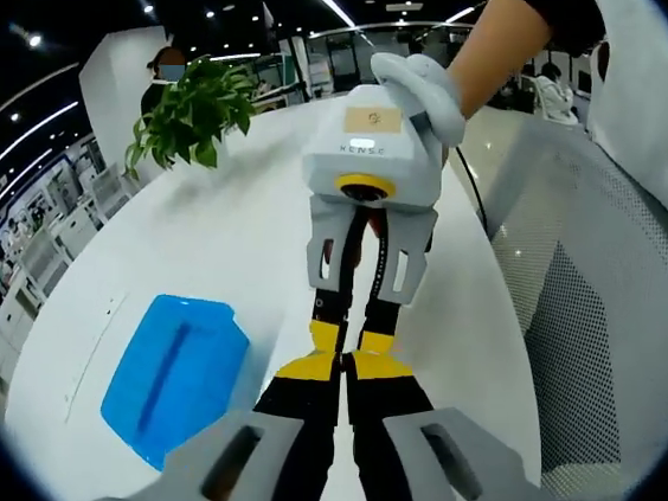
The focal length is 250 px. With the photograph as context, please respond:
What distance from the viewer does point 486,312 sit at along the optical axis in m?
0.203

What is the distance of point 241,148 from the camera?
2.795ft

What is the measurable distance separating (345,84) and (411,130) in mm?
5800

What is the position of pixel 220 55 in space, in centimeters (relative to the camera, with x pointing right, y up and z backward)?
(-230.7, 383.9, -345.6)

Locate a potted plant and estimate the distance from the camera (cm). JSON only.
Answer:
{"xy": [196, 108], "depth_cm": 43.1}

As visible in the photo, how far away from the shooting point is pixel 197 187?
63.0cm

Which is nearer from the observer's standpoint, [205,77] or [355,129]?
[355,129]

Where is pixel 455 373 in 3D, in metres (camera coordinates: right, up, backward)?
(0.098, -0.102, -0.170)

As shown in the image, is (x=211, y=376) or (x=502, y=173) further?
(x=502, y=173)

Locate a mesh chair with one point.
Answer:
[597, 309]

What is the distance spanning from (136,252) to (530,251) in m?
0.703

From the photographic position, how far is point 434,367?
17.9 centimetres

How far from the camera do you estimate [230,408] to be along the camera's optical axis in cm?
18.0

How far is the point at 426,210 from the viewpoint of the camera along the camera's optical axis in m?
0.146

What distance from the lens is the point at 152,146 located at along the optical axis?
0.453m

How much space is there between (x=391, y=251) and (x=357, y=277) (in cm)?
12.3

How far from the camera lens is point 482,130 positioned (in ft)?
9.476

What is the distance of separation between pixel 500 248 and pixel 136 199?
3.838 ft
